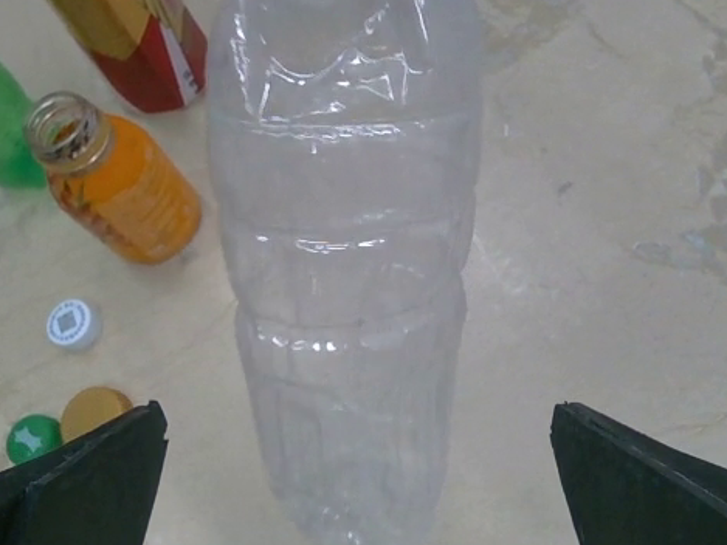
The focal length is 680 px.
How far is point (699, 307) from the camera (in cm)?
35.6
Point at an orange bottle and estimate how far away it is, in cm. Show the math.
Location: (121, 188)
Edge pixels: (37, 103), (182, 247)
Size in pixels = sqrt((182 - 37)^2 + (247 - 103)^2) = 204 px
Actual size: about 11.7 cm
Depth = focal length * actual size / size in pixels = 680 * 11.7 / 204 = 39.0 cm
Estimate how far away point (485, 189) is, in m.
0.406
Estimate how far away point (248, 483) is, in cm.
36.0
